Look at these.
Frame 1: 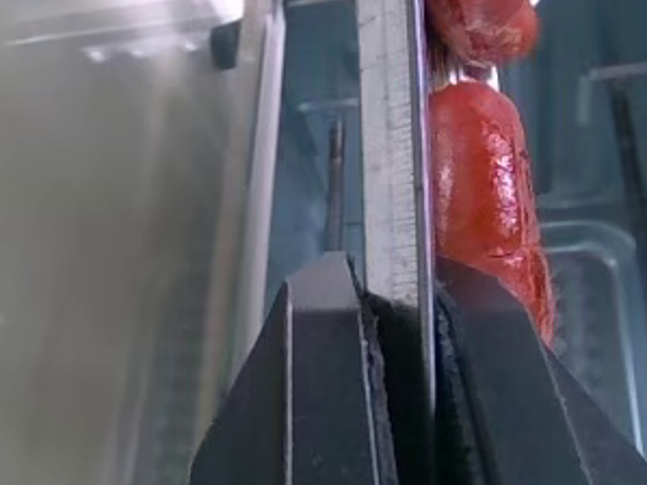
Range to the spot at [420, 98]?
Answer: 8.0 centimetres
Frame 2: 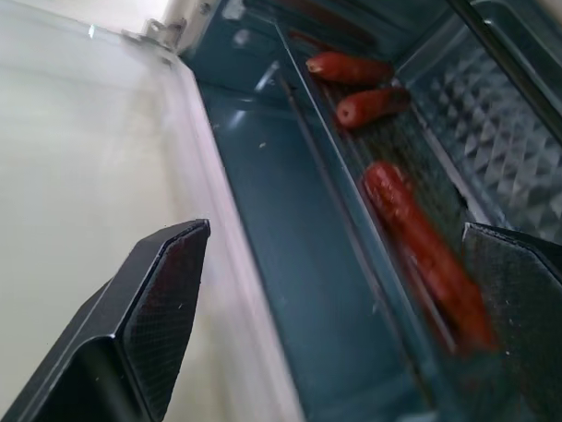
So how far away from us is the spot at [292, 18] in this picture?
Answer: 25.8 centimetres
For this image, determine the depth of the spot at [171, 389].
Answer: 7.4 centimetres
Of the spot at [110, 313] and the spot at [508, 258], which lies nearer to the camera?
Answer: the spot at [110, 313]
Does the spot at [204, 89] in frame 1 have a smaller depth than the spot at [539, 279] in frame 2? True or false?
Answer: false
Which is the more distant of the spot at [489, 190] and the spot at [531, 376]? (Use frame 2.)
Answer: the spot at [489, 190]
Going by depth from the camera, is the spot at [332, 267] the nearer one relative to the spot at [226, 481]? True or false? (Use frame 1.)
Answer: false
